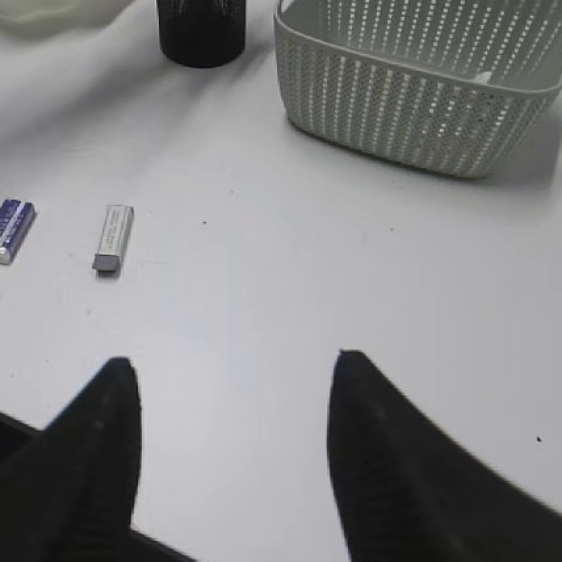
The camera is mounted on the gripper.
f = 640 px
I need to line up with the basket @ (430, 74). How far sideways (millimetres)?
right 126
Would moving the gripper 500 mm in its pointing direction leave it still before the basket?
no
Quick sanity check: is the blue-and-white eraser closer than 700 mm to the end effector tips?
yes
